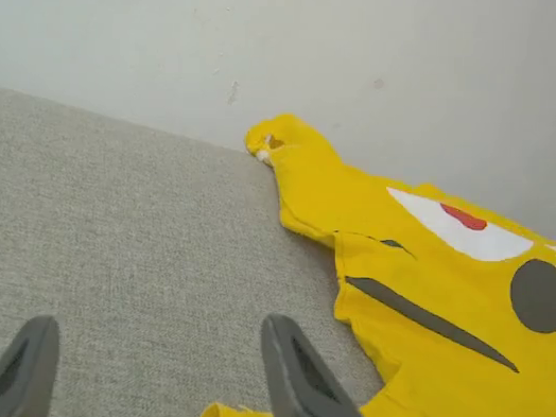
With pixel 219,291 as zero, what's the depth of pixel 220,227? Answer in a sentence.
Subtracting the depth of pixel 219,291 from that of pixel 220,227 gives 41 mm.

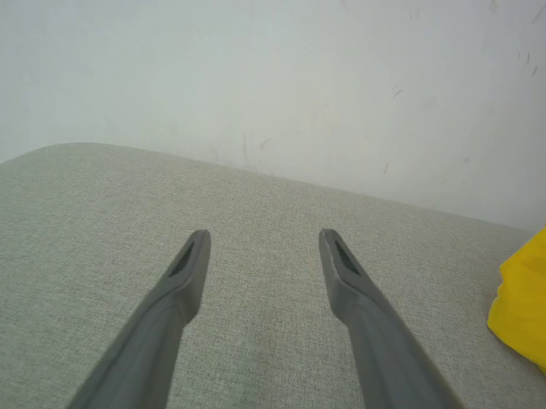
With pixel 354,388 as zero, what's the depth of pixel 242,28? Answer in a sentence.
Subtracting the depth of pixel 354,388 from that of pixel 242,28 gives 249 mm.

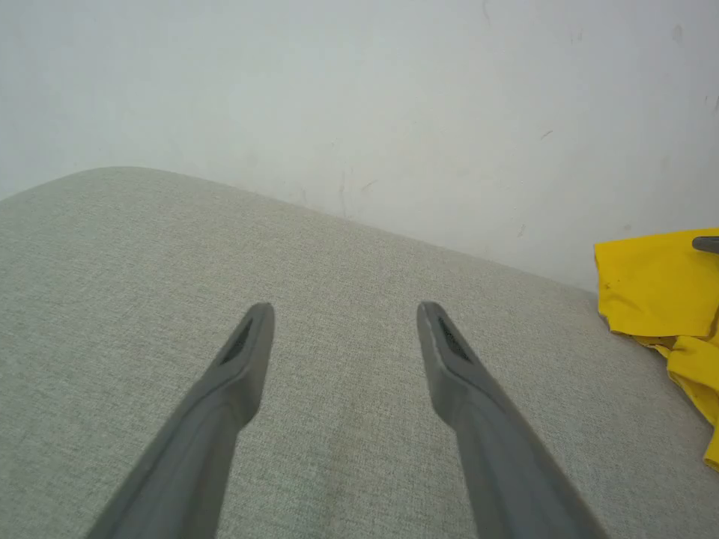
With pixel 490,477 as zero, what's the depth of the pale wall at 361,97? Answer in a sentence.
Subtracting the depth of pixel 490,477 from that of the pale wall at 361,97 gives 392 mm.

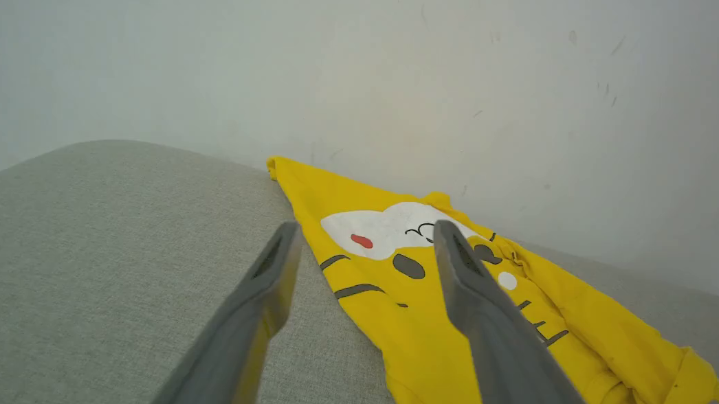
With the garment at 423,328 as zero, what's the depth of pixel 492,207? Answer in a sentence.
Subtracting the depth of the garment at 423,328 from that of pixel 492,207 gives 305 mm.

